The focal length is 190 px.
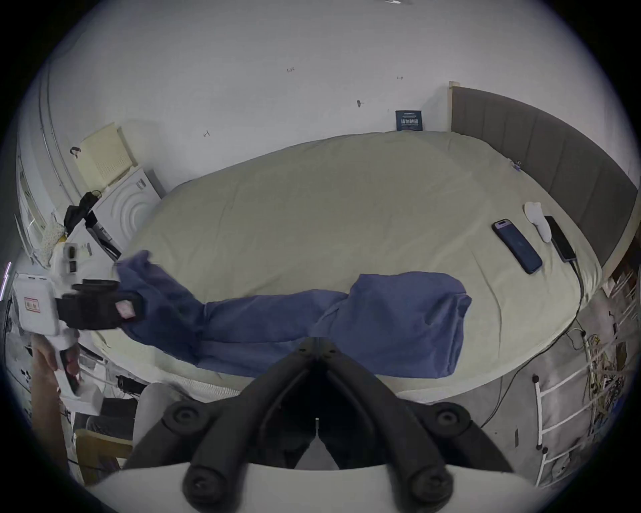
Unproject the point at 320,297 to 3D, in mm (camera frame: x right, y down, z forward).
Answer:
(0, 56, 257)

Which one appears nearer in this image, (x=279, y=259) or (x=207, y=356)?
(x=207, y=356)

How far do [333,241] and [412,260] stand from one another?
0.158 m

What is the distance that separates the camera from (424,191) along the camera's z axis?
1.420 feet

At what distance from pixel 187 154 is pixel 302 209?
1.226 m

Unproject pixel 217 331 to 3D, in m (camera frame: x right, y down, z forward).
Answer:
(-0.164, 0.118, 0.257)

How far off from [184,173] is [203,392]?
4.887 feet

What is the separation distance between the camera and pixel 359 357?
0.638ft

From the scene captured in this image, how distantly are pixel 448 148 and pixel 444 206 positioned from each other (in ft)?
1.531

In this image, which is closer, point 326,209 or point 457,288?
point 457,288

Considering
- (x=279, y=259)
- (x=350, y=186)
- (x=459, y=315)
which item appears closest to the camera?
(x=459, y=315)

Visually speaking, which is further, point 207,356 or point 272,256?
point 272,256

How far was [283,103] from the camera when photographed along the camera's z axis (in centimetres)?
85.1

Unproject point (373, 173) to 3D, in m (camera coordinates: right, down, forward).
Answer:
(0.164, -0.259, 0.543)

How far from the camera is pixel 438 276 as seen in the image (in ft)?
0.723

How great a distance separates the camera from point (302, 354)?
86 mm

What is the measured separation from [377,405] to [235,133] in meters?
1.354

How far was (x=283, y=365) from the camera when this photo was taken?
0.251ft

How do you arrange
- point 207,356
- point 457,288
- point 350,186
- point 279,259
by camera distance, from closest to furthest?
point 457,288
point 207,356
point 279,259
point 350,186

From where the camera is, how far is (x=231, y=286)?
35.5 centimetres

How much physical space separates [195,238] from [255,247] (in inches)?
10.44

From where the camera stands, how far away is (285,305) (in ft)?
0.858

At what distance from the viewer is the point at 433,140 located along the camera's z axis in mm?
698
